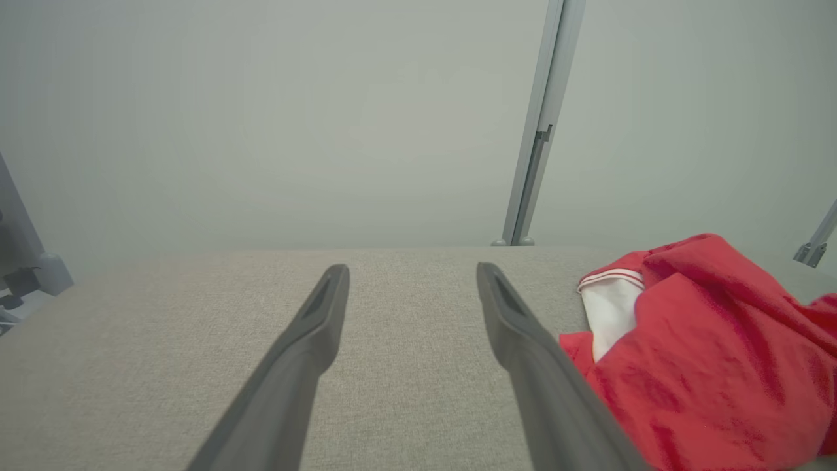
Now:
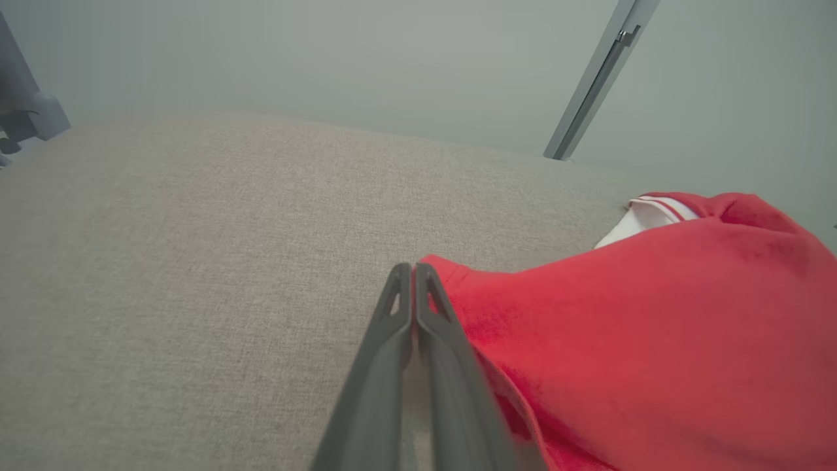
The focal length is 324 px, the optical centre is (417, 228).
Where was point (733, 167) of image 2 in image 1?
[680, 218]
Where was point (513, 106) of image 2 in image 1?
[464, 203]
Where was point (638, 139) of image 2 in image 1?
[584, 211]
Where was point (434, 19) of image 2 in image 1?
[381, 149]
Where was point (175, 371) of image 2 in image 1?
out of view
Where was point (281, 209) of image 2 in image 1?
[243, 338]
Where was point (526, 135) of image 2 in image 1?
[482, 225]
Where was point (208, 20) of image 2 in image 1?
[192, 177]
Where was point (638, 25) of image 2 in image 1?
[550, 124]
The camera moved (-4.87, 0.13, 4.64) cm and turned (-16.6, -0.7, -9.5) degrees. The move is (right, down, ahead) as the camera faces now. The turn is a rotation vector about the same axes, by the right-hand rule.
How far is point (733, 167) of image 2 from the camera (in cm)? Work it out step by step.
Match in image 1: (680, 218)
Lens distortion: too large to triangulate
Estimated depth ≈ 74.1 cm
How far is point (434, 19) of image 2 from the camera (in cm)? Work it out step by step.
Match in image 1: (381, 149)
Lens distortion: small
Corrected for the turn = (381, 149) rotated by (16.6, 0.7, 9.5) degrees = (404, 34)
Disparity in x = 404 - 434 = -30 px
Pixels from centre = 404 - 417 = -13 px
Depth = (focal length * move right - pixels from centre * move ahead) / disparity = (324 * (-4.87) - (-13) * 4.64) / (-30) = (-1577.88 - (-60.32)) / (-30) = -1517.56 / (-30) = 50.6 cm
